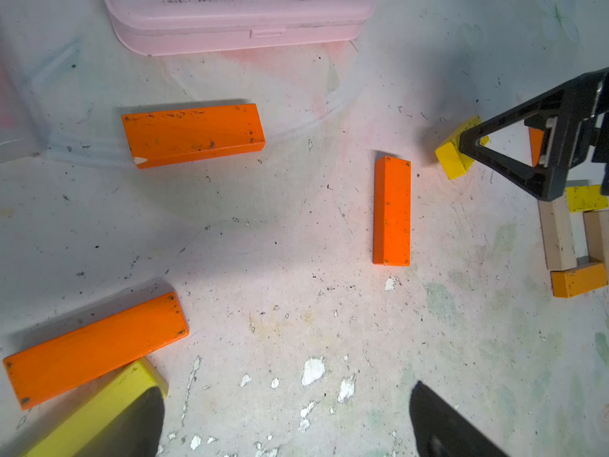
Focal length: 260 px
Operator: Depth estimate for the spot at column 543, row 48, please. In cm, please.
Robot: about 36.8cm
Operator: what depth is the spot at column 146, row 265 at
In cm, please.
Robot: about 16.1cm
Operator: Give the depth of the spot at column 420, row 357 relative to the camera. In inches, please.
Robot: about 9.4in
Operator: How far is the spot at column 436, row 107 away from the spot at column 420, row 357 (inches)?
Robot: about 9.1in
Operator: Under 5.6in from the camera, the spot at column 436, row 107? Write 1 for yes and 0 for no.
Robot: 0
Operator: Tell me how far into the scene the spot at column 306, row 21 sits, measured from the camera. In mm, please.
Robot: about 196mm
